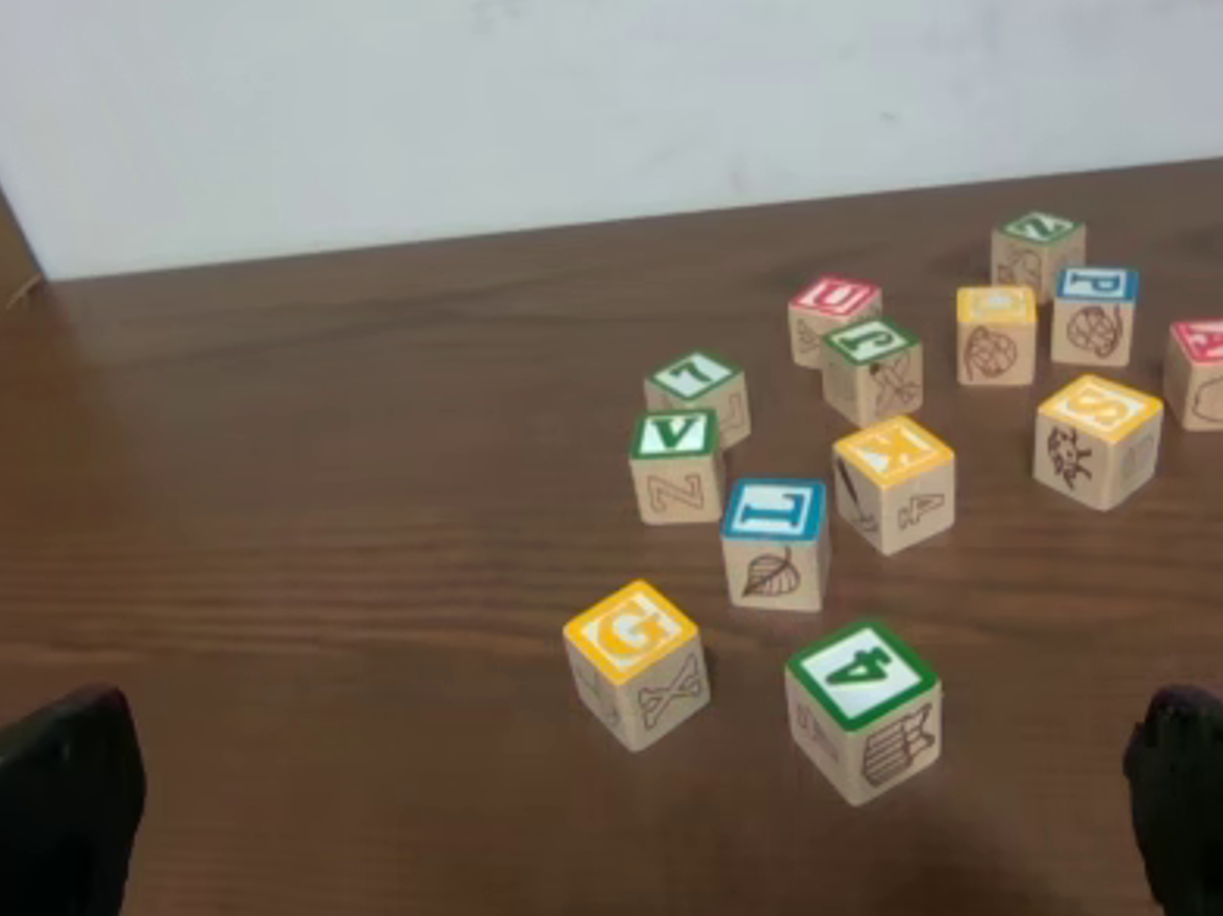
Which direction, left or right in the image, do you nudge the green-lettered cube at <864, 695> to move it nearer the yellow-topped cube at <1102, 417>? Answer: Right.
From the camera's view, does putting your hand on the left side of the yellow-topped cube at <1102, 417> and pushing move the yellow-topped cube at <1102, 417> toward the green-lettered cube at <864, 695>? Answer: No.
